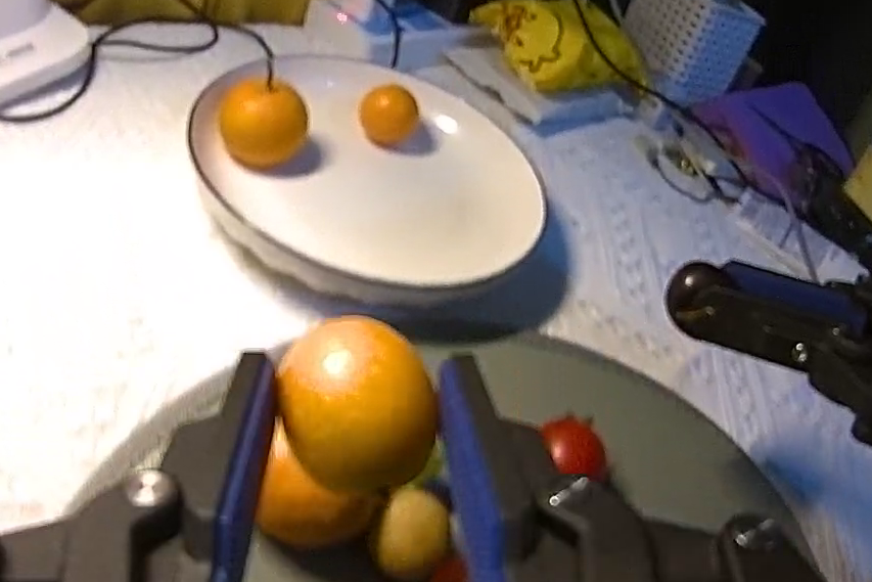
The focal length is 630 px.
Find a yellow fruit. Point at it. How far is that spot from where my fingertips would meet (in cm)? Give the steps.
Where the fingertips would meet: at (352, 381), depth ~ 13.1 cm
Yellow fruit: at (355, 390), depth ~ 10.9 cm
Ahead = object depth - fingertip depth = 10.9 - 13.1 = -2.2 cm
Right of the fingertips ~ 0.1 cm
Down from the fingertips ~ -0.4 cm
Distance = sqrt(ahead**2 + right**2 + down**2) = sqrt((-2.2)**2 + 0.1**2 + (-0.4)**2) = 2.2 cm
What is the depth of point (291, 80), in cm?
34.3
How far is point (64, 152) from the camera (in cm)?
28.1
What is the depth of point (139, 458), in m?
0.179
